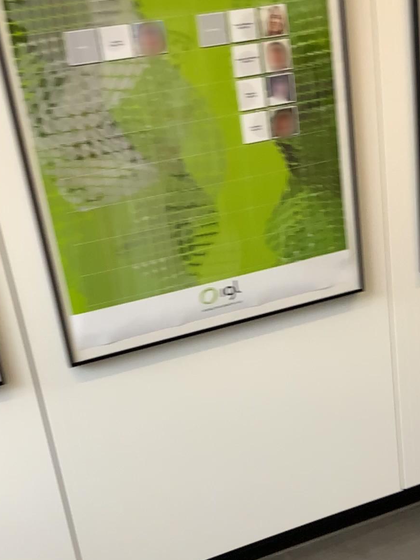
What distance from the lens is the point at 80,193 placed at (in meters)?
2.00

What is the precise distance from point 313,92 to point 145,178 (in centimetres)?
54

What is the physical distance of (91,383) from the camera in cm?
214

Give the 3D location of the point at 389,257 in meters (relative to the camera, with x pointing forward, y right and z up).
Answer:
(2.40, 0.56, 0.07)

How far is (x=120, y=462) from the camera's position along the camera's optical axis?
2.23 metres

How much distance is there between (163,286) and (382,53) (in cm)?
91

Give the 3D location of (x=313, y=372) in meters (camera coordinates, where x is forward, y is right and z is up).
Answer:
(2.40, 0.33, -0.29)

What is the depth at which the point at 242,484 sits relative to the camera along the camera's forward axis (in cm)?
239

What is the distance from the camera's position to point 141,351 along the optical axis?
2.17m

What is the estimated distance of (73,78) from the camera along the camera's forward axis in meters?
1.92

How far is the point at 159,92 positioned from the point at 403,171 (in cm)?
80

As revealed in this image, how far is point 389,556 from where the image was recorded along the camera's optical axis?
7.83ft

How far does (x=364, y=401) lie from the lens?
8.17ft

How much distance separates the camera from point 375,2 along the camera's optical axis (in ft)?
7.19

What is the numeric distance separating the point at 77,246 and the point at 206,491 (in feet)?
2.88

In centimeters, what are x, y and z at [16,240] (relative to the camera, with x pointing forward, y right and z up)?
(198, -49, 10)
